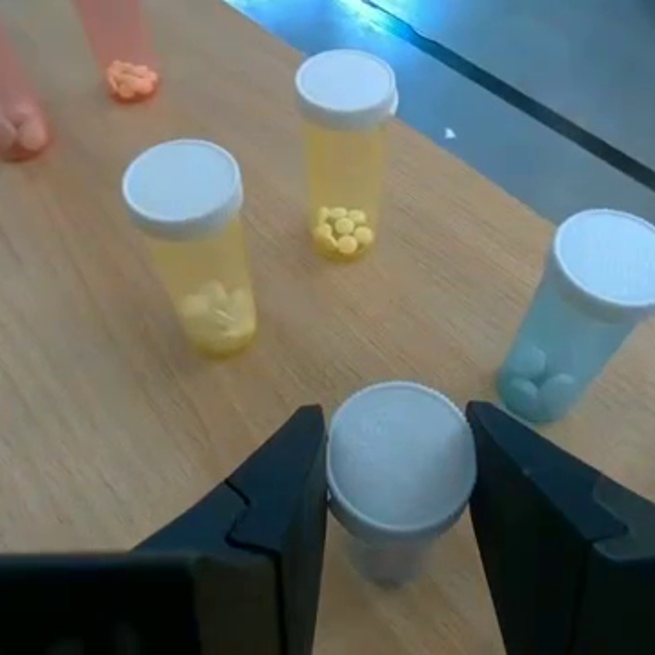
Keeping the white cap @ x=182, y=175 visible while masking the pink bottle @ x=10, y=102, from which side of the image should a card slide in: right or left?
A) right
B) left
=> B) left
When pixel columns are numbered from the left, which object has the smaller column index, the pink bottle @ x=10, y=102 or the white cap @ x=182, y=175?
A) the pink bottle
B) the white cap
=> A) the pink bottle
